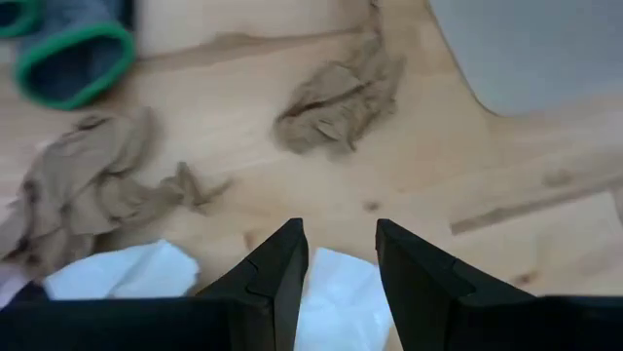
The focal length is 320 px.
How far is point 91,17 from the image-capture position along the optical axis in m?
0.191

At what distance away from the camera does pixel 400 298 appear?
84 mm

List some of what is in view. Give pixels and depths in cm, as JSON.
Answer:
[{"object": "white tissue", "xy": [336, 302], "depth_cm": 21.9}]

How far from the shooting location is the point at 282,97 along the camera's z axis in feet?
0.764

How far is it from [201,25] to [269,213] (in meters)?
0.144

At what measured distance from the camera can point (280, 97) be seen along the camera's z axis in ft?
0.763

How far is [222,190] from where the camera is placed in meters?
0.219

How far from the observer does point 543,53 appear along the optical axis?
0.919 feet

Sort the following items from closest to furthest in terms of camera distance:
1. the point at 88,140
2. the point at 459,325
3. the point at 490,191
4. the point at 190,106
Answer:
the point at 459,325, the point at 88,140, the point at 190,106, the point at 490,191

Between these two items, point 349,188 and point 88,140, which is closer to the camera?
point 88,140

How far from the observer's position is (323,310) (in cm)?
21.7

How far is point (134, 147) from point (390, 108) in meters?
0.179

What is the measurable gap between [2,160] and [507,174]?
0.366 metres

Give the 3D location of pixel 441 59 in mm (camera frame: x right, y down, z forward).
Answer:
(106, -99, 261)

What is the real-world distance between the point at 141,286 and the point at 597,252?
366 millimetres

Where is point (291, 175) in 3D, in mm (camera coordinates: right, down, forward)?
(-16, -2, 229)

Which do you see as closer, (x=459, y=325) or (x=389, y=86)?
(x=459, y=325)

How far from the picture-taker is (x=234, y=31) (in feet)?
0.756
